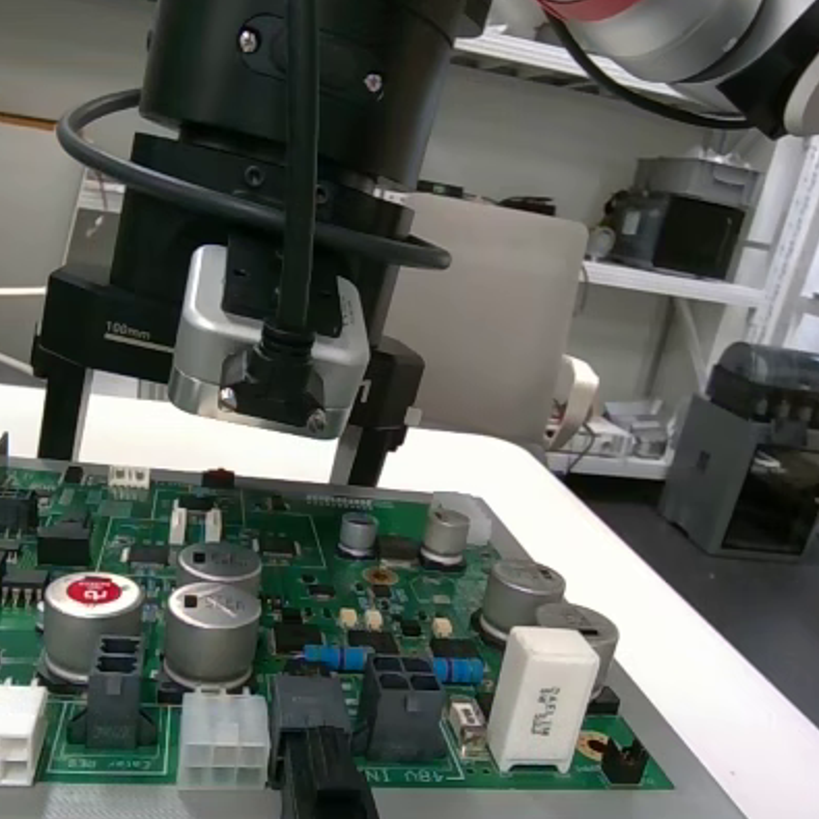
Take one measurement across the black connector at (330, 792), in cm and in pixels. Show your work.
Real size ≈ 1.3 cm
Edge pixels: (283, 792), (370, 792)
Size in the image = 370 - 283 = 87 px
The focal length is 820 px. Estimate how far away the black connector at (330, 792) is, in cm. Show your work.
Distance = focal length × real size / size in the image = 820 × 1.3 / 87 = 12.3 cm
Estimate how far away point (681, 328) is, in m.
2.92
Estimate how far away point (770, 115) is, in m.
0.34
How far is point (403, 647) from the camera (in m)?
0.18
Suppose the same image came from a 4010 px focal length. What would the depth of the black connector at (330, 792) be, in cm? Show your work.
Distance = focal length × real size / size in the image = 4010 × 1.3 / 87 = 59.9 cm
